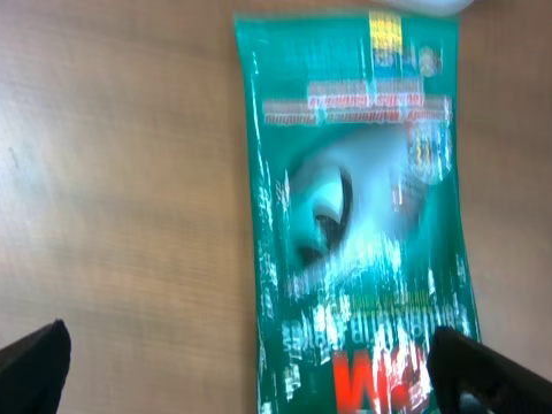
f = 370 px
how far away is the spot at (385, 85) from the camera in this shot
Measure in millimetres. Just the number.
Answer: 245
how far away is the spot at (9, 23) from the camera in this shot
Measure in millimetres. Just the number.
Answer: 206
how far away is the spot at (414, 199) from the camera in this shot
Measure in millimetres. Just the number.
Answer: 243
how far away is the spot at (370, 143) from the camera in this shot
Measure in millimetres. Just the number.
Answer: 239
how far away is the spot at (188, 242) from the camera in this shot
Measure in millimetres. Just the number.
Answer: 218
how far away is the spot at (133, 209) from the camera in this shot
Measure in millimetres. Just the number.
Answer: 213
